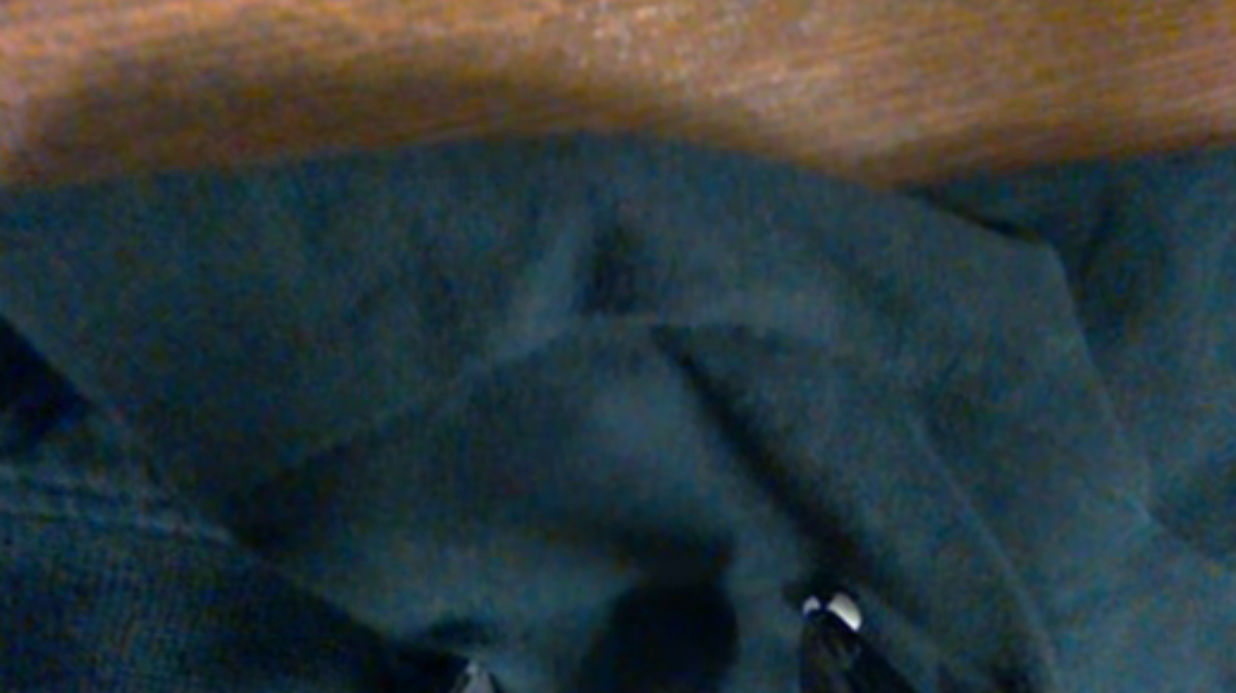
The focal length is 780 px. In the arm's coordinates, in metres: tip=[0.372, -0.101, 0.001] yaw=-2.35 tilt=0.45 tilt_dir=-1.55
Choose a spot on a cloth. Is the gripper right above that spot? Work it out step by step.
Cloth: at (658, 376)
Where the gripper would land: (633, 622)
Error right in the picture ~ 0.003 m
Error up in the picture ~ 0.033 m
Picture right, in the arm's axes = (cos(yaw), sin(yaw)) = (cos(-2.35), sin(-2.35)) = (-0.703, -0.711)
Picture up, in the arm's axes = (-sin(yaw), cos(yaw)) = (0.711, -0.703)
Move = error right * picture right + error up * picture up = 0.003 * (-0.703, -0.711) + 0.033 * (0.711, -0.703) = (0.021, -0.025) m
New position = tip + move = (0.372, -0.101) + (0.021, -0.025) = (0.393, -0.126) m
Distance to move = sqrt(0.021**2 + (-0.025)**2) = 0.033 m
Lined up (within 0.02 m)? 0.033 >= 0.02, so no
